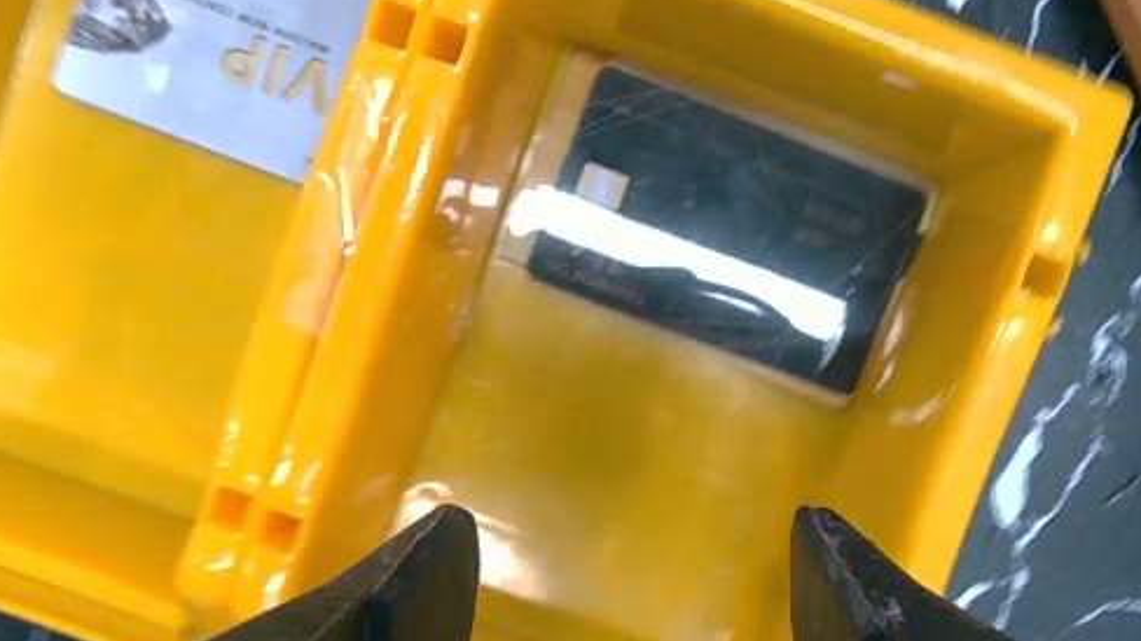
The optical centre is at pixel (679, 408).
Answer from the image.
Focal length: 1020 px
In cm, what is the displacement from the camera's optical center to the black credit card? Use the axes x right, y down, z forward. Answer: [1.1, -4.2, 24.6]
